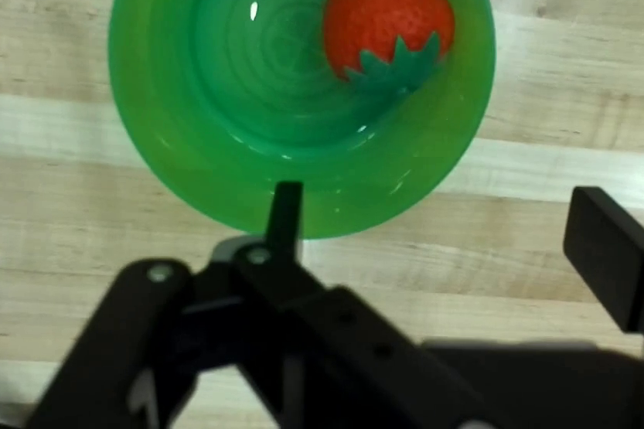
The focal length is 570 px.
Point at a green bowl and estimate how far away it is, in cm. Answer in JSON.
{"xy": [241, 114], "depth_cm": 22.5}
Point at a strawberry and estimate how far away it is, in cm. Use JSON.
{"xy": [389, 12], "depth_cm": 18.4}
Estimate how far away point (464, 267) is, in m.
0.27
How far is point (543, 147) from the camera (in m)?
0.25
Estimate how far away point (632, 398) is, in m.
0.08
